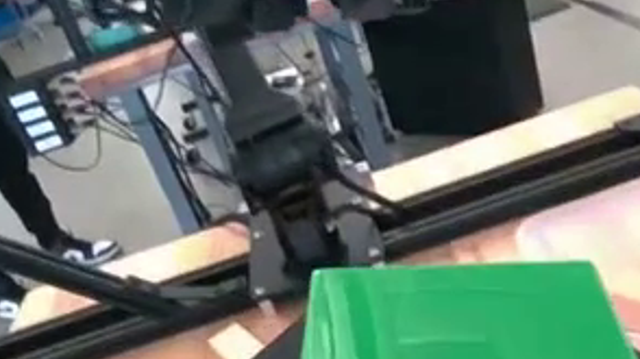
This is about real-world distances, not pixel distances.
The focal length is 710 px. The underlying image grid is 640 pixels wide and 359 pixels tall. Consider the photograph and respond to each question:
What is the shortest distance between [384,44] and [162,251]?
1926 millimetres

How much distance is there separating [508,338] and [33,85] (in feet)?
6.494

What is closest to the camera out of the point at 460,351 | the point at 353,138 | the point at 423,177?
the point at 460,351

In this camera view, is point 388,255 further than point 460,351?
Yes

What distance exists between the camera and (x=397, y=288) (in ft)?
0.274

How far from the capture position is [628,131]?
66.0 cm

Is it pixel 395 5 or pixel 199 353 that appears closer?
pixel 395 5

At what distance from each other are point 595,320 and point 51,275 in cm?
60.3

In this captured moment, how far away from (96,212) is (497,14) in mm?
1727

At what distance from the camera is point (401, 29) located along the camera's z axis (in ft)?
8.273

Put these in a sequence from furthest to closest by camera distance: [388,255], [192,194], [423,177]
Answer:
1. [192,194]
2. [423,177]
3. [388,255]

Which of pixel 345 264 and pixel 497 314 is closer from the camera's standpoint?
pixel 497 314

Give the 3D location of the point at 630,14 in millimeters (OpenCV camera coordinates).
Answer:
(1500, -799, 3335)

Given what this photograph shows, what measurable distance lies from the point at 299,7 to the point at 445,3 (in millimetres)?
2084

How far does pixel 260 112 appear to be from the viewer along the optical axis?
23.34 inches

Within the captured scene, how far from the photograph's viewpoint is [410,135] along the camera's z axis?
8.749 ft

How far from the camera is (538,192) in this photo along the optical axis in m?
0.631

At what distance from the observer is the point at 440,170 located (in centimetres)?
75.1

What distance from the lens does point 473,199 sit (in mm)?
664

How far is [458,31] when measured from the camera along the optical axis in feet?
7.872

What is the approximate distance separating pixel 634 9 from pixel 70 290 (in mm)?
3386

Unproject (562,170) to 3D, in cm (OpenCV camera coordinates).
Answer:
(23.2, -0.8, 65.9)

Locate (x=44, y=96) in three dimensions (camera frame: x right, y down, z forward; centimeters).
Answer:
(-70.4, -21.0, 189.4)
